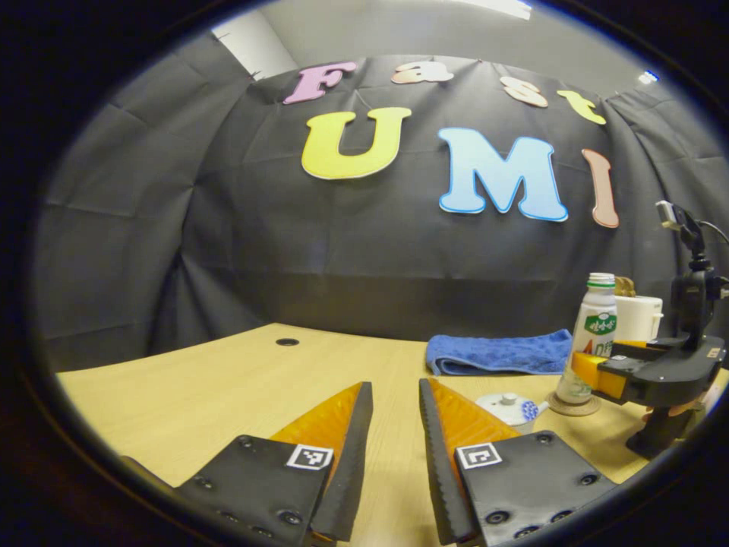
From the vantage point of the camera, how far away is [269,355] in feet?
1.643

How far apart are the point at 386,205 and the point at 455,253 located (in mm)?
266

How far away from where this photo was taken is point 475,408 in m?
0.092

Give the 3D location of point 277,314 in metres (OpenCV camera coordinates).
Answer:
(-0.317, 0.162, 0.838)

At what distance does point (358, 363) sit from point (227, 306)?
0.606 meters

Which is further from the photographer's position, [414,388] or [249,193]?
[249,193]

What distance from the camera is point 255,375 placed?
37.9 cm

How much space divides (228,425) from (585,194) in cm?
111.5

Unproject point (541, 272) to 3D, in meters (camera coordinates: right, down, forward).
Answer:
(0.535, -0.008, 0.606)

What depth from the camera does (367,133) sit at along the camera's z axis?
2.477 ft

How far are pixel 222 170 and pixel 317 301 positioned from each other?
0.716m

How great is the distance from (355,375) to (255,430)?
0.251 metres

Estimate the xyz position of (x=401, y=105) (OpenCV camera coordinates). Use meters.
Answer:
(0.113, -0.741, 0.728)

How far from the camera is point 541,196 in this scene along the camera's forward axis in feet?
1.954

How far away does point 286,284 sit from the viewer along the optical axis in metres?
0.810

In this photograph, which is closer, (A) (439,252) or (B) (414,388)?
(B) (414,388)

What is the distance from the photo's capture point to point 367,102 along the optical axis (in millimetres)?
761

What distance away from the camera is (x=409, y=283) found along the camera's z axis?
0.713 m

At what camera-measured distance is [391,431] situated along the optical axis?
0.791ft

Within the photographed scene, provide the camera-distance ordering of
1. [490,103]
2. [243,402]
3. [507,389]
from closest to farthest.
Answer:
[243,402], [507,389], [490,103]

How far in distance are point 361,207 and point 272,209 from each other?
0.314m

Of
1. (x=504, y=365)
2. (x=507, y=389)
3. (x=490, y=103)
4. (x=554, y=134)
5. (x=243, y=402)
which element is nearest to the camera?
(x=243, y=402)

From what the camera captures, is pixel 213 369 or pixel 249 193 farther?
pixel 249 193
